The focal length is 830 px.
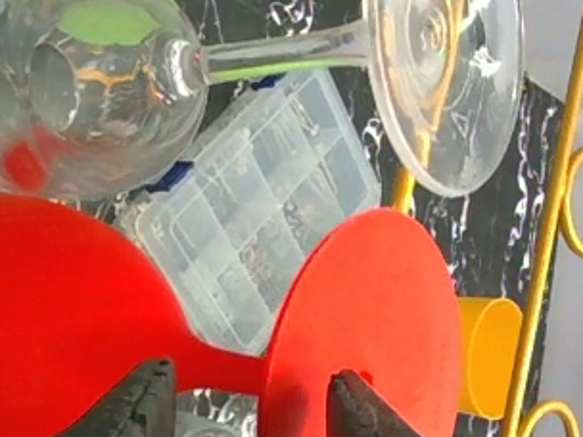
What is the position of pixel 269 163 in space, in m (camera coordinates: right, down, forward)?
(-0.016, -0.037, 0.579)

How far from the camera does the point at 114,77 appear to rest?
221 mm

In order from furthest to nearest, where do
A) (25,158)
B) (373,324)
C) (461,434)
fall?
(461,434), (25,158), (373,324)

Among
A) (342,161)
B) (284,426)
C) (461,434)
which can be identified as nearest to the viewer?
(284,426)

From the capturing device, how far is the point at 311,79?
61.0 centimetres

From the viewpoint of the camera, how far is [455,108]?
7.14 inches

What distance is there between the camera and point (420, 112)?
171mm

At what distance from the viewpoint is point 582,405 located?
97.6 cm

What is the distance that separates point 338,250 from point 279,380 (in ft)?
0.089

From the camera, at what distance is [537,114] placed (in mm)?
957

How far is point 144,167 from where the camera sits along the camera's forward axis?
0.243 metres

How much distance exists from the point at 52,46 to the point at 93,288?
0.214 ft

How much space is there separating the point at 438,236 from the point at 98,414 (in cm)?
71.9

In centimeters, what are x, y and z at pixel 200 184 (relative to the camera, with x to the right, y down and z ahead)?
(-5.8, -2.1, 52.8)

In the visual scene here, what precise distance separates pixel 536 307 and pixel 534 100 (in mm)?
748

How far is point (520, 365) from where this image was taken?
0.775 feet

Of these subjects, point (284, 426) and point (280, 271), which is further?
point (280, 271)

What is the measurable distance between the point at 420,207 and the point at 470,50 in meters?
0.607

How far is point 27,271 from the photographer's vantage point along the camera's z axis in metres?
0.206

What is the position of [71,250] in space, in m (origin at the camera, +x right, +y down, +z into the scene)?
(-0.056, 0.008, 0.210)

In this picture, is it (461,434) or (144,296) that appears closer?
(144,296)

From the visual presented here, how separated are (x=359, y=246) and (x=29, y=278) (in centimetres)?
9.3
